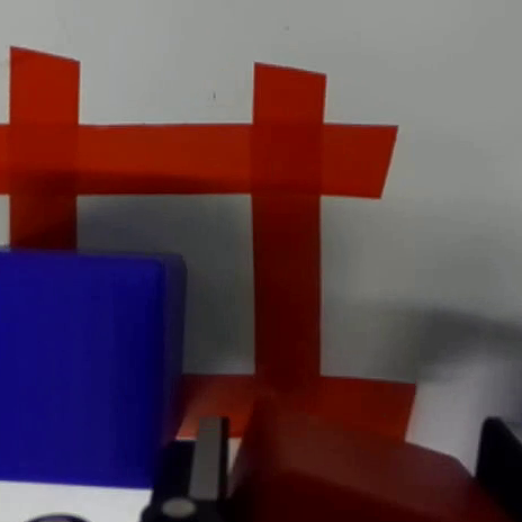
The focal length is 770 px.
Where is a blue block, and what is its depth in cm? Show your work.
Pixel: (54, 321)
Endpoints: (51, 481), (59, 252)
Apparent span = √((59 - 51)² + (481 - 252)²) = 229 px
Physical span ≈ 4.9 cm
Depth = focal length · physical span / apparent span = 770 · 4.9 / 229 = 16.5 cm
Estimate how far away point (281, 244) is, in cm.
20.4
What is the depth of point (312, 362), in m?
0.210
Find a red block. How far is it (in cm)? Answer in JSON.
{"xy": [365, 506], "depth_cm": 13.3}
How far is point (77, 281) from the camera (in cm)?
15.7
